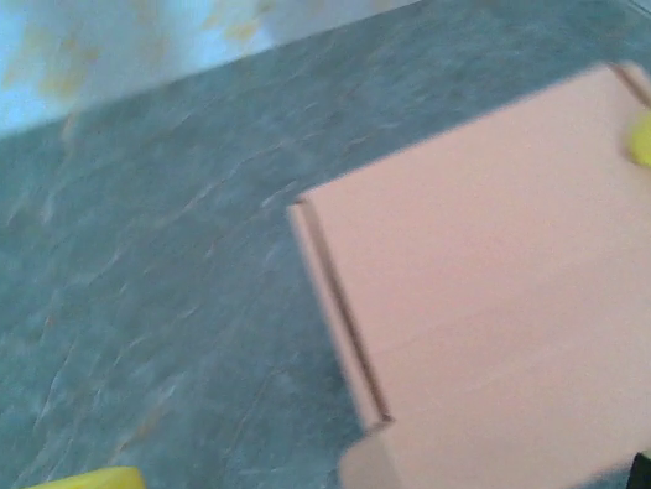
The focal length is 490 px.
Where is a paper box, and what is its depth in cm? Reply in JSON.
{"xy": [551, 308], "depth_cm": 16.5}
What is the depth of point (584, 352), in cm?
15.7
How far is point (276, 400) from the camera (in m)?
0.265
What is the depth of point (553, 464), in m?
0.146
